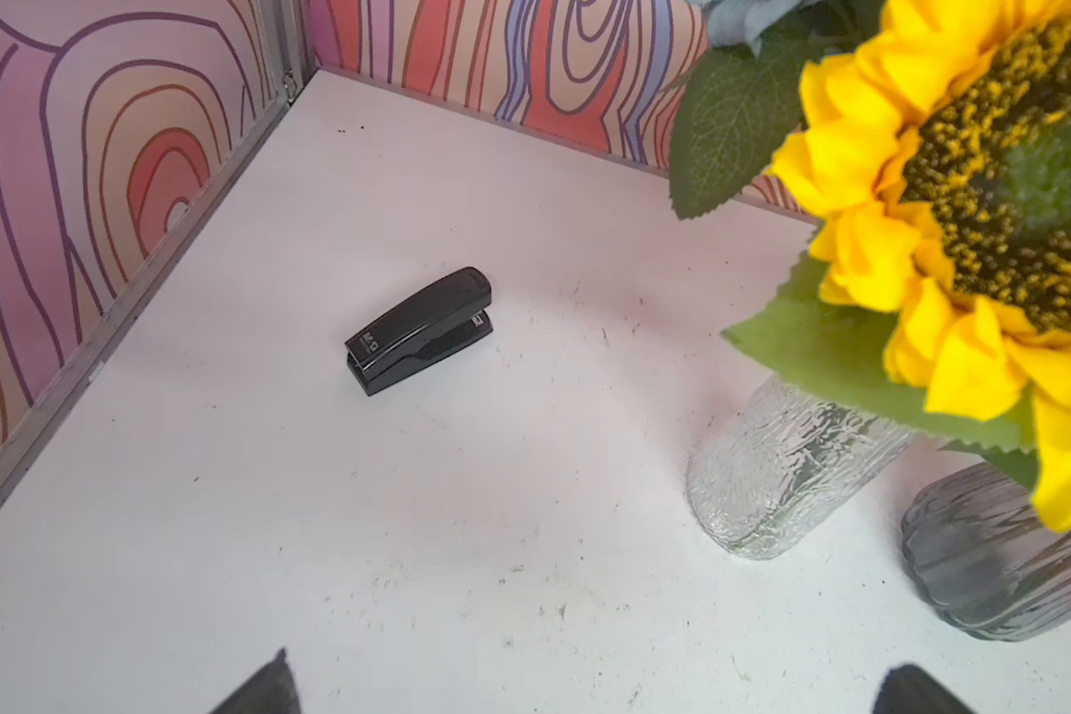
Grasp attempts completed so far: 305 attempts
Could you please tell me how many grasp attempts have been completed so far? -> So far, 305 grasp attempts have been completed.
How long is it, the black stapler near (422, 330)? -> about 0.102 metres
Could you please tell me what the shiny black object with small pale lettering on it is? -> A small stapler
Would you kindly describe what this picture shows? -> A black stapler lies on a speckled white surface near two glass vases and a large yellow sunflower, with colourful swirly-patterned panels behind.
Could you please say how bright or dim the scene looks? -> Bright, with soft shadows
